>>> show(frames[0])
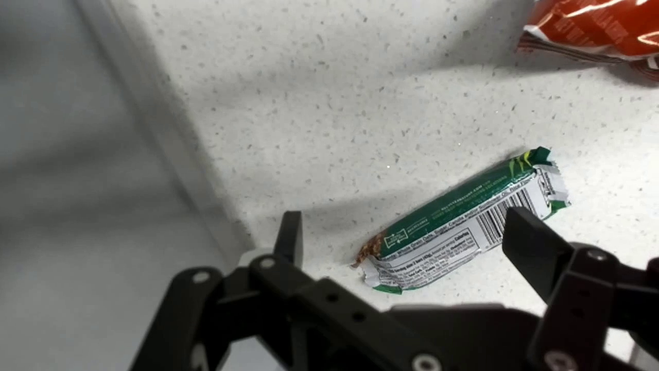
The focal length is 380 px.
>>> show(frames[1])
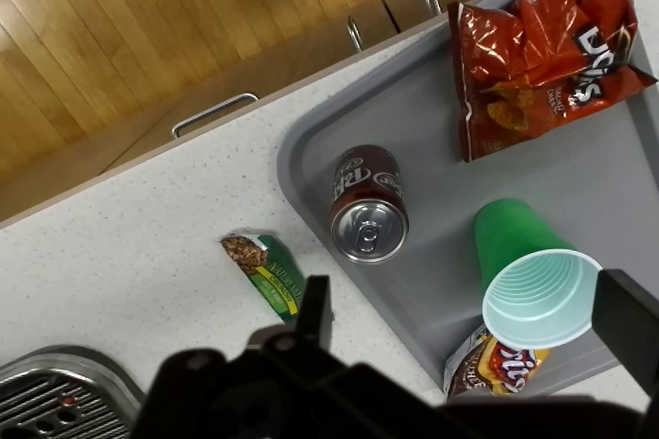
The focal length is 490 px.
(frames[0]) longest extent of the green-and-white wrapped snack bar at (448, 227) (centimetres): 13.9
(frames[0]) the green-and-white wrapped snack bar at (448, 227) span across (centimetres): 4.2
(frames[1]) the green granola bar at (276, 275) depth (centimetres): 46.1
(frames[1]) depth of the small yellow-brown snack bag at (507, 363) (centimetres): 52.3
